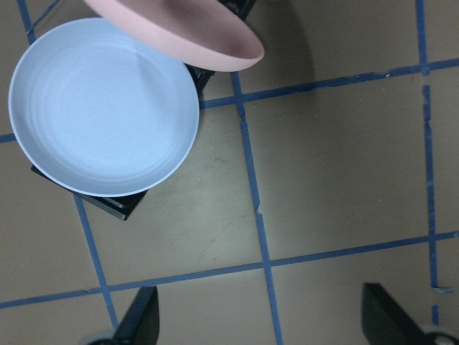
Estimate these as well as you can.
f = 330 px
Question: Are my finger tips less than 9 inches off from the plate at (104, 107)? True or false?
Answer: false

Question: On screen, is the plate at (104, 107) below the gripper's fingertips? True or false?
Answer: false

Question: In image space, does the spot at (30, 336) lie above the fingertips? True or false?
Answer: false

